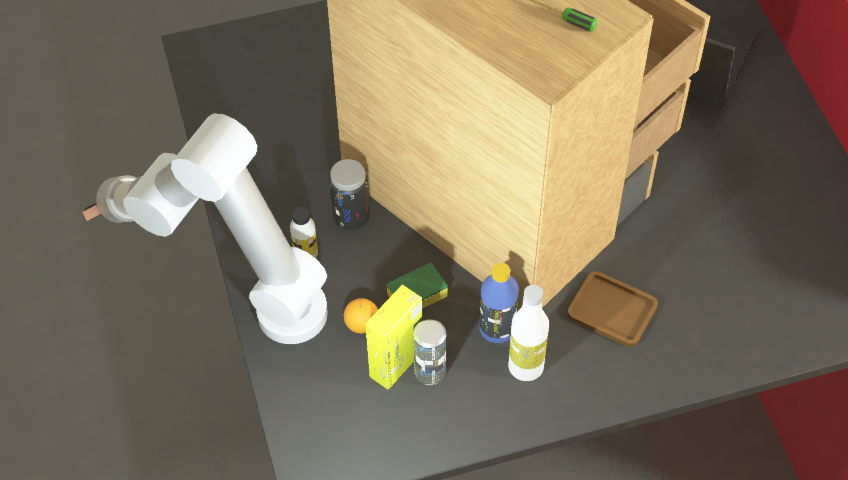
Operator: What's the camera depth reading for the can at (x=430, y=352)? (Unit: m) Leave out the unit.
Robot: 2.32
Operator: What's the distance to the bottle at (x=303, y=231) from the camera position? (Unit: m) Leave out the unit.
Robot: 2.49
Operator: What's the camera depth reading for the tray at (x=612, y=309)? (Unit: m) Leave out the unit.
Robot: 2.50
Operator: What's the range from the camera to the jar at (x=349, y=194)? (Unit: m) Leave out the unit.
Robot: 2.50
